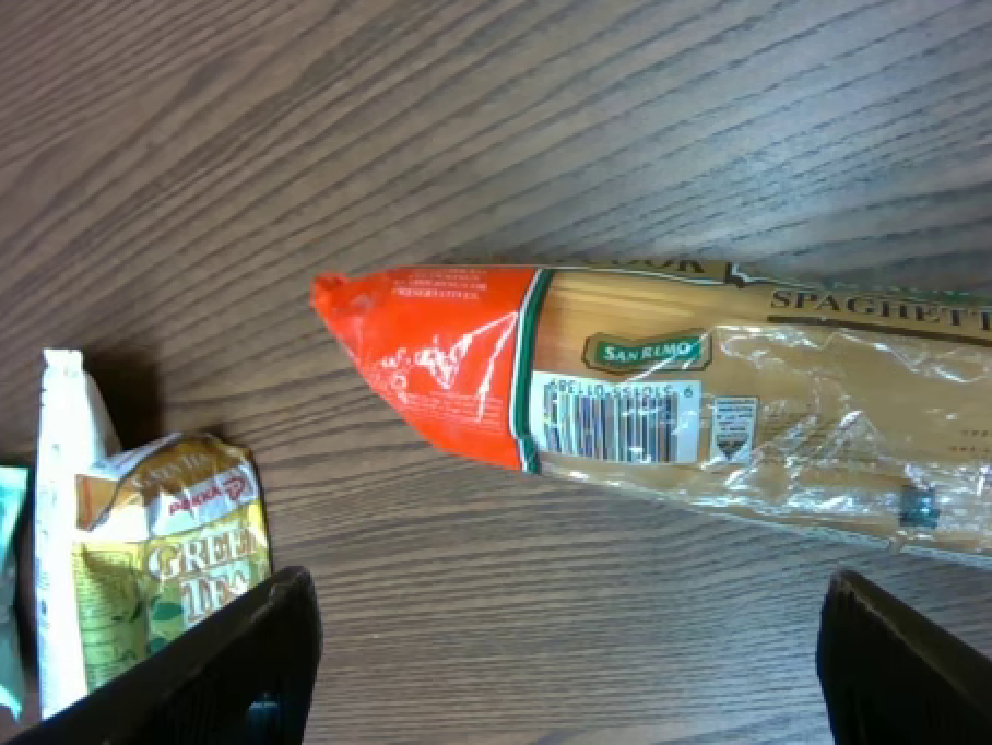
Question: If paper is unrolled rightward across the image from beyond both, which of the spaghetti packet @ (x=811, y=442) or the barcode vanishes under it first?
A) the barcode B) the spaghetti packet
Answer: A

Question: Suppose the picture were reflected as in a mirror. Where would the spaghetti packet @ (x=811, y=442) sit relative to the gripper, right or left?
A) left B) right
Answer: A

